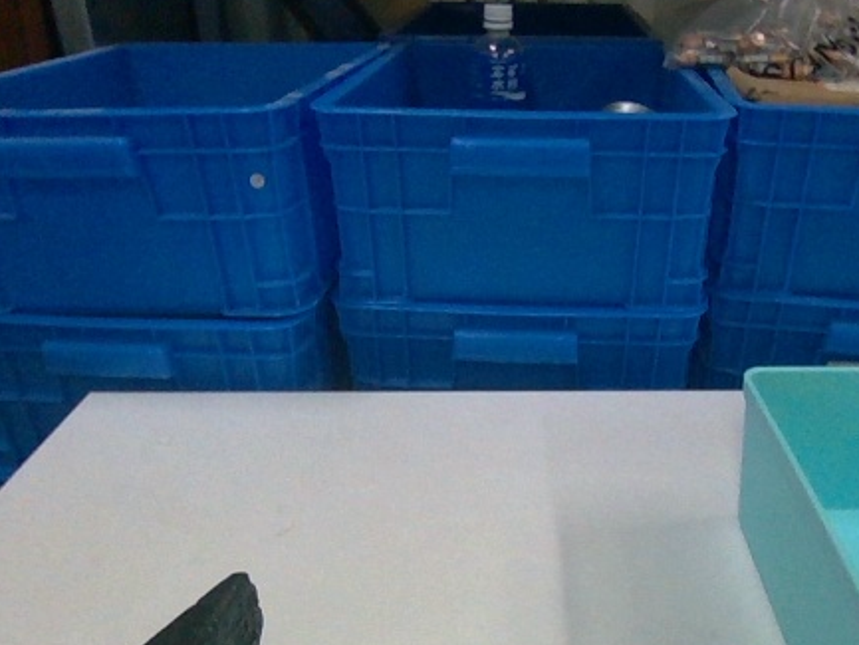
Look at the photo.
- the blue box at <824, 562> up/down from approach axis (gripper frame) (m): down 0.16
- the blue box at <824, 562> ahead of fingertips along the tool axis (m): 0.18
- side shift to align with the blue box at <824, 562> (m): right 0.12
